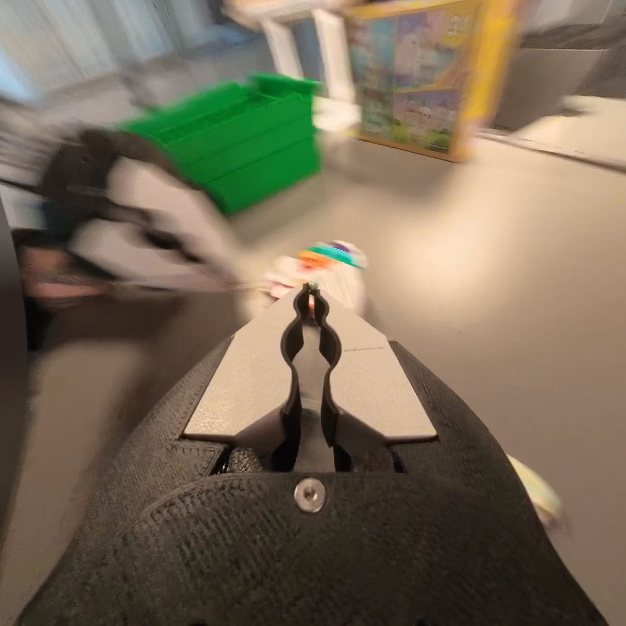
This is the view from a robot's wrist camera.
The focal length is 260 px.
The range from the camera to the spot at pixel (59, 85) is 75.1 in.
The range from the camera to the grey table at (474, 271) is 8.9 in.
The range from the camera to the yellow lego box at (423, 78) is 12.2 in.
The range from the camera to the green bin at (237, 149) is 12.2 in.
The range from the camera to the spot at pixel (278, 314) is 4.3 in.
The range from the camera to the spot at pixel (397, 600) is 1.5 in.
